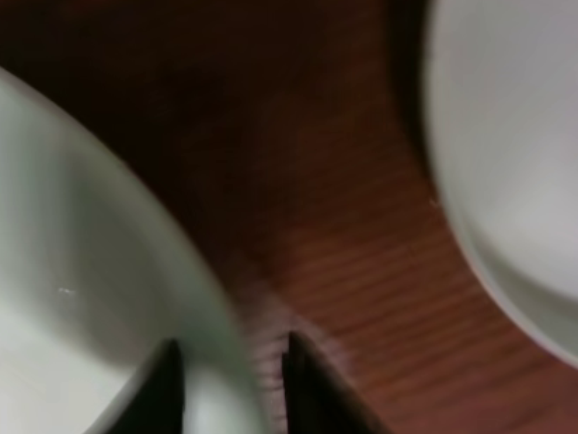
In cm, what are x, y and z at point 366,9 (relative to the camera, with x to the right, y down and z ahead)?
(2.0, -5.4, 12.1)

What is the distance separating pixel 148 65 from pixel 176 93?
10mm

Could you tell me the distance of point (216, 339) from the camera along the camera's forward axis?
0.390 feet

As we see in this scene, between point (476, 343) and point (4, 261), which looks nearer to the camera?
point (4, 261)

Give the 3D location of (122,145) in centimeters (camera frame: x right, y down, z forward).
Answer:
(-4.5, -1.9, 11.7)

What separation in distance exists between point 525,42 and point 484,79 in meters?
0.014

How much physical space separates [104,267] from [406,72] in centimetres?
9.5

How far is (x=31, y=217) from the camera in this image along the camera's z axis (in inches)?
4.11

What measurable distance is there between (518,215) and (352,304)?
54 millimetres

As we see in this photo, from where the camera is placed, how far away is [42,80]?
10.8 cm

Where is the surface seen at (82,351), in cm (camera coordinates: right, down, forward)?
(-5.5, 3.6, 11.6)

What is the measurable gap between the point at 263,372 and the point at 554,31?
4.95 inches

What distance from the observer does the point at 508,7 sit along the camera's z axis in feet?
0.417

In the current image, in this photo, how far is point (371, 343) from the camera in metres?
0.146

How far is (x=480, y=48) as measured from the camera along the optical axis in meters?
0.128

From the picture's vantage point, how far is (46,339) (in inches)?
4.48

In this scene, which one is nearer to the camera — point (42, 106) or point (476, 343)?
point (42, 106)

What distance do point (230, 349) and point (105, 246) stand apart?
0.043 m

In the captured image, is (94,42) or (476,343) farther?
(476,343)

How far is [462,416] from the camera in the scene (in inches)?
6.27

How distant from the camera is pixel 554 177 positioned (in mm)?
142
